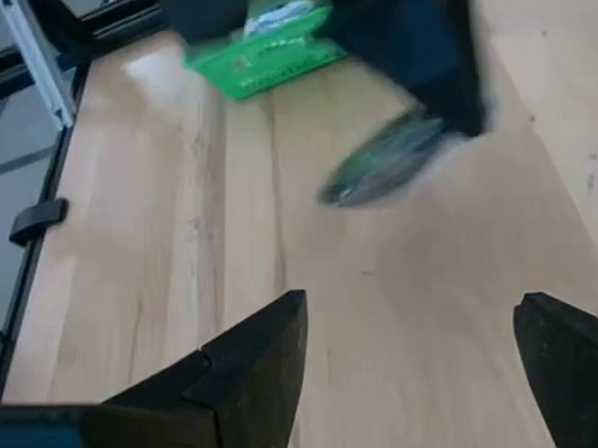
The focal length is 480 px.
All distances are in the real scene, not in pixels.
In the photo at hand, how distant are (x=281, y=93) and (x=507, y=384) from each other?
0.305 m

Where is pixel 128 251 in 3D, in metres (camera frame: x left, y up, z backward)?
(0.135, -0.023, -0.404)

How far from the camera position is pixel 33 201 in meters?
0.498

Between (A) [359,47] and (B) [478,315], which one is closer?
(A) [359,47]

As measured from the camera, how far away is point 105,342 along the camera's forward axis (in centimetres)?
36.3

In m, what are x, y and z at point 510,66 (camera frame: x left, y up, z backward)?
(-0.158, 0.117, -0.337)

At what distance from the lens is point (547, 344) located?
0.278 feet

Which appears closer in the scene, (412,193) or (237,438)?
(237,438)

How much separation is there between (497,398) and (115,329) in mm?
269

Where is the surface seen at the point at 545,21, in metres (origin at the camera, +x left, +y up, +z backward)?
(-0.190, 0.157, -0.346)

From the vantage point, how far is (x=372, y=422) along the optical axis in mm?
252

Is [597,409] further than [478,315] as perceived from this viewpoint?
No

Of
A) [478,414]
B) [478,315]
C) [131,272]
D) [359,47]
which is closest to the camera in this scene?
[359,47]

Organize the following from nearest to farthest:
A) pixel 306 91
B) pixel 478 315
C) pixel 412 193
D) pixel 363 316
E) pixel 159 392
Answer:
pixel 159 392 → pixel 478 315 → pixel 363 316 → pixel 412 193 → pixel 306 91

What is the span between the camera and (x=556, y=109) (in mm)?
302

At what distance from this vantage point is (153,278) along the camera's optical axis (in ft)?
1.236

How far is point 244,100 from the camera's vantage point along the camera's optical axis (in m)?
0.445

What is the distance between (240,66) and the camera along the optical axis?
415 millimetres

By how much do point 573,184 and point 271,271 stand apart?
0.668 feet

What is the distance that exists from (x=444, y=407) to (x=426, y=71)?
16.9cm

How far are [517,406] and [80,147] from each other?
47.1 cm

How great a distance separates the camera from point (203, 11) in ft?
0.419

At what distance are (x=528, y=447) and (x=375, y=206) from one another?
17.2cm
